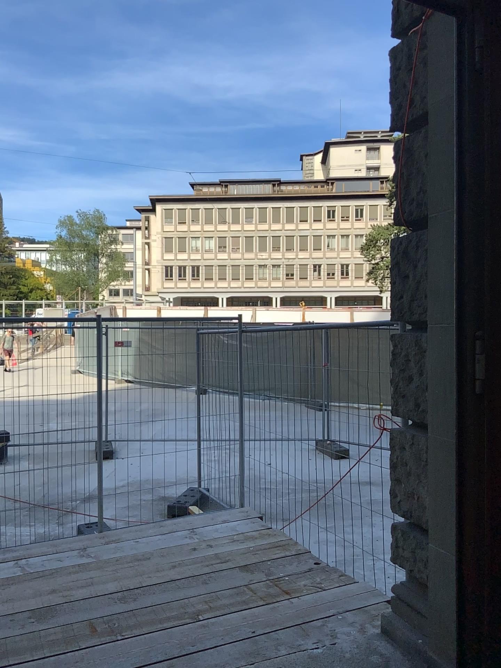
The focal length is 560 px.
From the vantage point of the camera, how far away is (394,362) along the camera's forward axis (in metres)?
2.92

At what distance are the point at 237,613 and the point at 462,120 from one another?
2795 millimetres

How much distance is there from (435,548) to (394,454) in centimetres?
62

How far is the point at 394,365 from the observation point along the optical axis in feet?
9.59

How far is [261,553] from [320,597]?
77 centimetres

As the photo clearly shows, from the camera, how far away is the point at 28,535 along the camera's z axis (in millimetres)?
4398

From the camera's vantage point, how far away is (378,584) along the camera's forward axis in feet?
14.3

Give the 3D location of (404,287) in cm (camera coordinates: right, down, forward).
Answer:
(79, -20, 282)

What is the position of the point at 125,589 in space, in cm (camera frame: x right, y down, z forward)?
(-77, 164, 345)

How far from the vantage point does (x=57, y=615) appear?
10.3ft

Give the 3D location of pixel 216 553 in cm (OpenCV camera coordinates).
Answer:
(-24, 163, 400)

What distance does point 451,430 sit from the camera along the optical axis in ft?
6.97

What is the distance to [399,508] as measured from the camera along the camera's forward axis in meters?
2.90

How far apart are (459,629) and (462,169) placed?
1764mm

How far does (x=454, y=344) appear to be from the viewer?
6.86ft

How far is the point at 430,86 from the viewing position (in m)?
2.53

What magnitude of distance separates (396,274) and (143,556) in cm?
267
